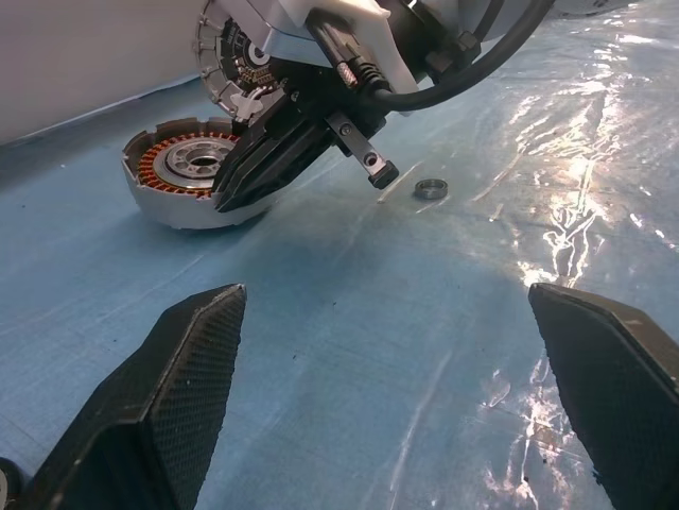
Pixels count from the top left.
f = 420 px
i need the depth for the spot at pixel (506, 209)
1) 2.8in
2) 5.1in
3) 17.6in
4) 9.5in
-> 4) 9.5in
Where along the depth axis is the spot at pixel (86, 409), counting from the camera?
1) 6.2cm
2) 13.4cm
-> 1) 6.2cm
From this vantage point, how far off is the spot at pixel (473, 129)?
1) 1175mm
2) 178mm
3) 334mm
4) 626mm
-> 3) 334mm
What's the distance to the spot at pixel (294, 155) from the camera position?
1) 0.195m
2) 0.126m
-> 1) 0.195m
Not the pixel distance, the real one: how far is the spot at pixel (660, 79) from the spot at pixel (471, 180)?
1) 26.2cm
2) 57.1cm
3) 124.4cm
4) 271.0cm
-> 1) 26.2cm
